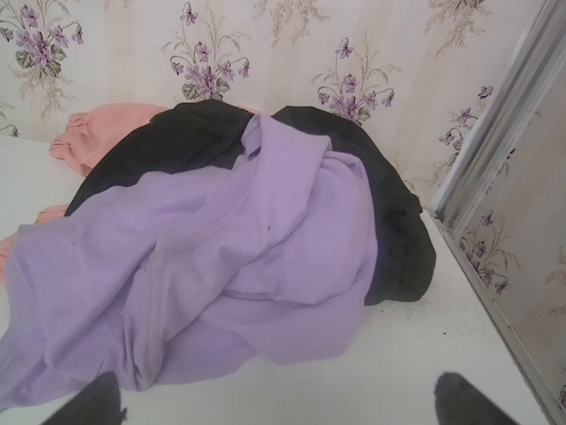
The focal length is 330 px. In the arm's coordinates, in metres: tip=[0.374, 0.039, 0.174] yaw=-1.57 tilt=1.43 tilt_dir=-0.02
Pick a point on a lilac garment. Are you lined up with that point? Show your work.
Lilac garment: pixel (200, 269)
Where the gripper would land if lowered straight down: below the picture
Error right in the picture ≈ -0.040 m
Error up in the picture ≈ 0.127 m
Picture right, in the arm's axes = (cos(yaw), sin(yaw)) = (cos(-1.57), sin(-1.57)) = (0.001, -1.000)
Picture up, in the arm's axes = (-sin(yaw), cos(yaw)) = (1.000, 0.001)
Move = error right × picture right + error up × picture up = -0.040 × (0.001, -1.000) + 0.127 × (1.000, 0.001) = (0.127, 0.040) m
Target = tip + move = (0.374, 0.039) + (0.127, 0.040) = (0.501, 0.079) m
Distance to move = √(0.127² + 0.040²) = 0.133 m
Lined up (within 0.02 m)? 0.133 ≥ 0.02, so no
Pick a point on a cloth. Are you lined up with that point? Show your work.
Cloth: pixel (406, 262)
Where the gripper would land if lowered straight down: below the picture
Error right in the picture ≈ 0.162 m
Error up in the picture ≈ 0.196 m
Picture right, in the arm's axes = (cos(yaw), sin(yaw)) = (cos(-1.57), sin(-1.57)) = (0.001, -1.000)
Picture up, in the arm's axes = (-sin(yaw), cos(yaw)) = (1.000, 0.001)
Move = error right × picture right + error up × picture up = 0.162 × (0.001, -1.000) + 0.196 × (1.000, 0.001) = (0.196, -0.162) m
Target = tip + move = (0.374, 0.039) + (0.196, -0.162) = (0.570, -0.123) m
Distance to move = √(0.196² + (-0.162)²) = 0.254 m
Lined up (within 0.02 m)? 0.254 ≥ 0.02, so no
